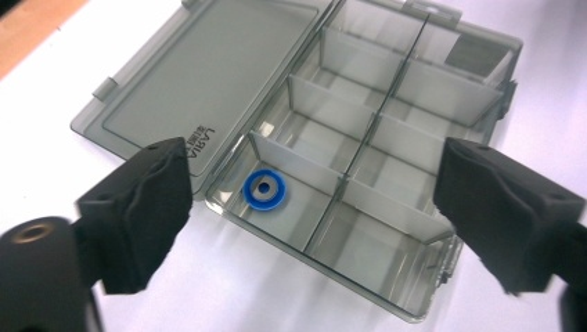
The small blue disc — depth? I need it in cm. 20.9 centimetres.
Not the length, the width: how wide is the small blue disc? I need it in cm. 2.8 centimetres.
